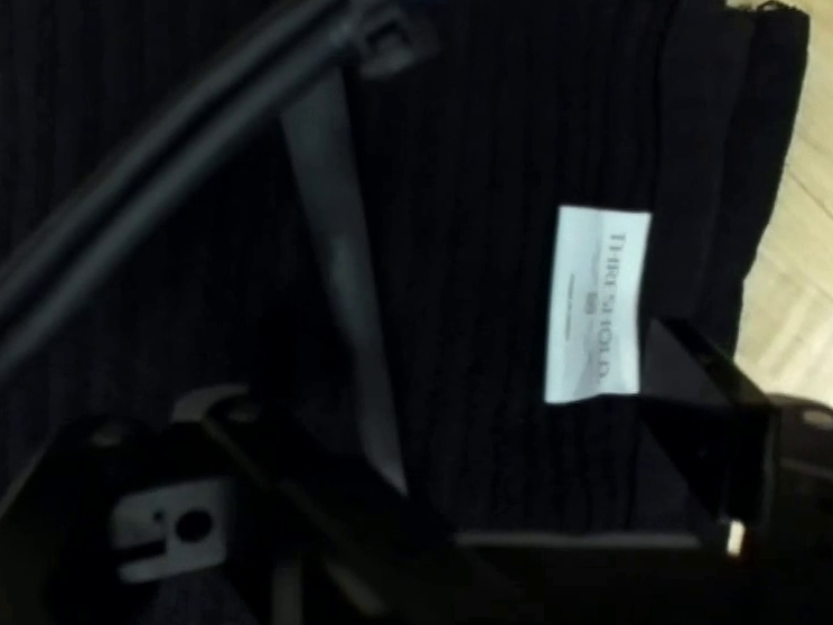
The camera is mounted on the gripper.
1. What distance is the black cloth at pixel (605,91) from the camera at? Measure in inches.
Roughly 6.6 inches.
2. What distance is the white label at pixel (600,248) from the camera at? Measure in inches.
Roughly 6.7 inches.
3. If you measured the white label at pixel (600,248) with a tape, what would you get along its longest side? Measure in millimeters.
Around 39 millimeters long.
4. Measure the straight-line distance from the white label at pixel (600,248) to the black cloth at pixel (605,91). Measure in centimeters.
approx 3.2 centimeters
